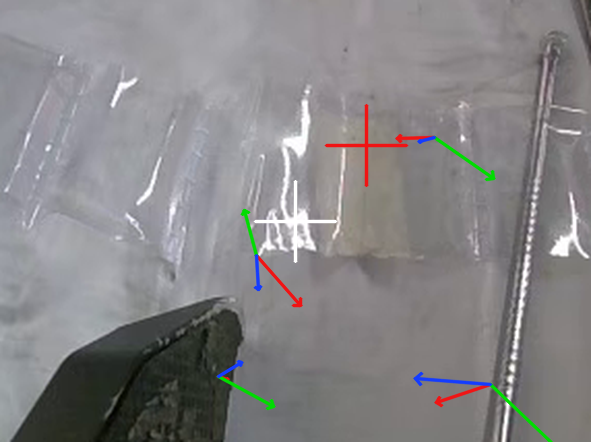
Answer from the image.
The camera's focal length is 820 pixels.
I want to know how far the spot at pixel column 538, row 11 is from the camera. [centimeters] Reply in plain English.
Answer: Roughly 14.3 cm from the viewpoint.
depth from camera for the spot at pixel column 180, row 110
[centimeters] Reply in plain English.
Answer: The camera is 13.1 cm from the spot at pixel column 180, row 110.
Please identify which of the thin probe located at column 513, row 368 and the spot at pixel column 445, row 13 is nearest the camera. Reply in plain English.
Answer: That's the thin probe located at column 513, row 368.
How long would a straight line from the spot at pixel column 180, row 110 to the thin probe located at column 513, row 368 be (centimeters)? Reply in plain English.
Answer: Approximately 6.6 cm.
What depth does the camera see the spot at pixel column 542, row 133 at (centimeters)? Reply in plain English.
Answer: About 12.2 cm from the camera.
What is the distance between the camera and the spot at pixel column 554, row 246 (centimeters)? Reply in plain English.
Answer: I'd say 10.7 cm.
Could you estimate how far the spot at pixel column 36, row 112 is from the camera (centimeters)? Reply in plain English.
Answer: 13.0 cm, roughly.
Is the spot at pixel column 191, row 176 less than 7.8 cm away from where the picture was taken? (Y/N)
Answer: N
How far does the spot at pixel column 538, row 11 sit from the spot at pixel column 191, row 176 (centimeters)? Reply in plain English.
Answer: Around 7.0 cm, point to point.
